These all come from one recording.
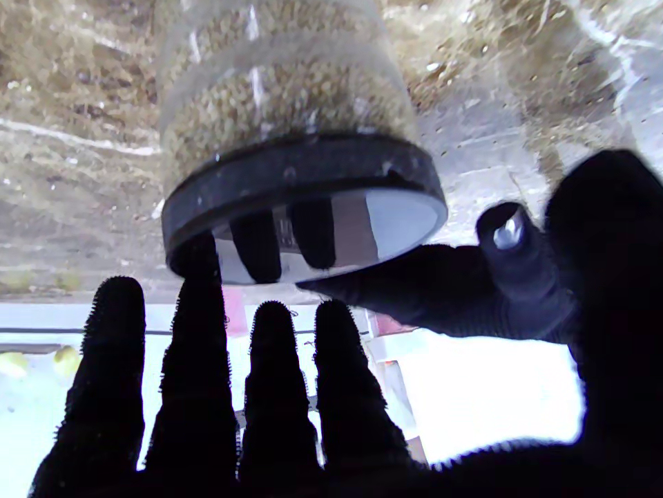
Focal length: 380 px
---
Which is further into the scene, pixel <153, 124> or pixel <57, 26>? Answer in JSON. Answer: {"answer": "pixel <153, 124>"}
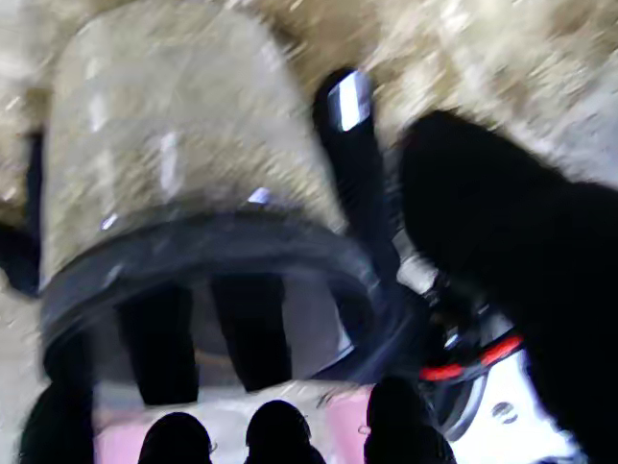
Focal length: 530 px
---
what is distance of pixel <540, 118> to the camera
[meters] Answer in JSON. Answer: {"answer_m": 0.234}
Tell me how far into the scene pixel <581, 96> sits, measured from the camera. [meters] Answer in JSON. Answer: {"answer_m": 0.228}
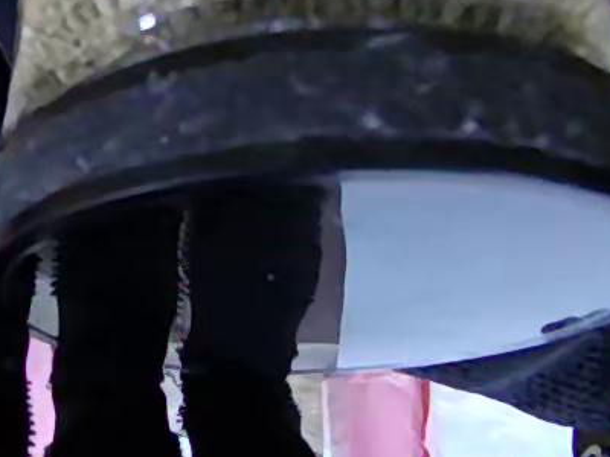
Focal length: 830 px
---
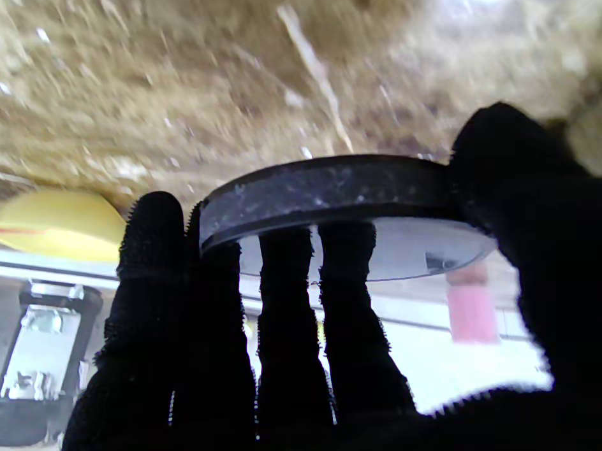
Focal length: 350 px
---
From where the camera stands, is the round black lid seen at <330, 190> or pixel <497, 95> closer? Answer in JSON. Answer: {"answer": "round black lid seen at <330, 190>"}
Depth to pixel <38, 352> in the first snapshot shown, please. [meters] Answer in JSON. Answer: {"answer_m": 0.520}
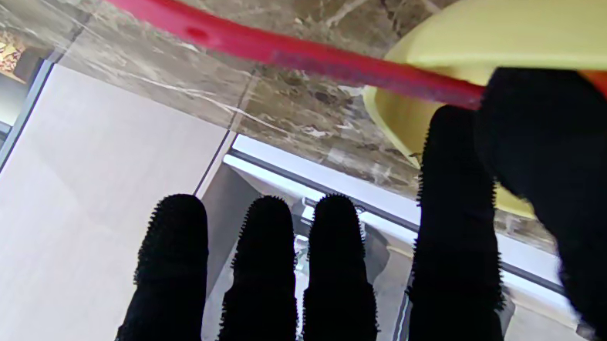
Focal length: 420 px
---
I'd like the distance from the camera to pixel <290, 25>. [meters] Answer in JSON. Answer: {"answer_m": 0.173}
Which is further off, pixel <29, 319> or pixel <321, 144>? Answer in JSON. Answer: {"answer": "pixel <29, 319>"}
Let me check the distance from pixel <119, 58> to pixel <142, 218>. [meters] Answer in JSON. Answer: {"answer_m": 0.223}
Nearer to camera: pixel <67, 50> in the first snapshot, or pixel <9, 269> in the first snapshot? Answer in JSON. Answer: {"answer": "pixel <67, 50> in the first snapshot"}
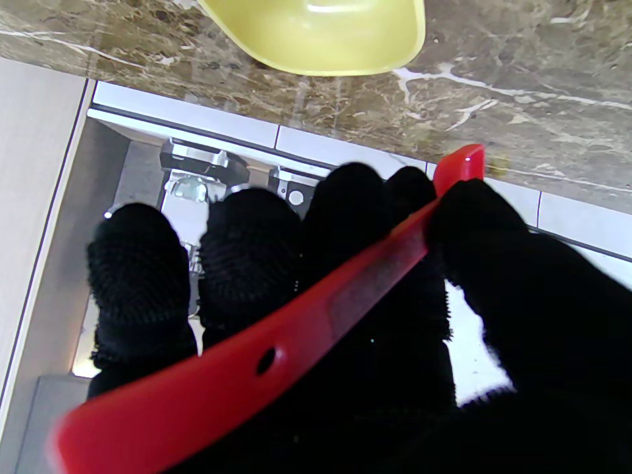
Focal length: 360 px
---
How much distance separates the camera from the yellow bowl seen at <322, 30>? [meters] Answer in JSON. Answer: {"answer_m": 0.178}
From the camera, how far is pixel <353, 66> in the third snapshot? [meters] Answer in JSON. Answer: {"answer_m": 0.076}
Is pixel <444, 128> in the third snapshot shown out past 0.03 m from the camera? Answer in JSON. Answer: {"answer": true}
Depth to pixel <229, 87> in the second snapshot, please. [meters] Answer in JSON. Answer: {"answer_m": 0.132}
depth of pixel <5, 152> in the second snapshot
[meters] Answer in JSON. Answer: {"answer_m": 0.183}
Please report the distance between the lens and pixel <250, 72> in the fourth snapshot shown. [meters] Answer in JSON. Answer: {"answer_m": 0.133}
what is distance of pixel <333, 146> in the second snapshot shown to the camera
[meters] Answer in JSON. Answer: {"answer_m": 0.155}
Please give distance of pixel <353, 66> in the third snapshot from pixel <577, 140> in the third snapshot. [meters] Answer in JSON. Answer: {"answer_m": 0.021}
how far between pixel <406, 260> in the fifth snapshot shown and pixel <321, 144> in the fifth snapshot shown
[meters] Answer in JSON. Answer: {"answer_m": 0.191}
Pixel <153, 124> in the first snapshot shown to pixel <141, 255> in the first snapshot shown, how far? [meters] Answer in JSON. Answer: {"answer_m": 0.204}
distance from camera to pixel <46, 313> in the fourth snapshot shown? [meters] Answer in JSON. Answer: {"answer_m": 0.534}
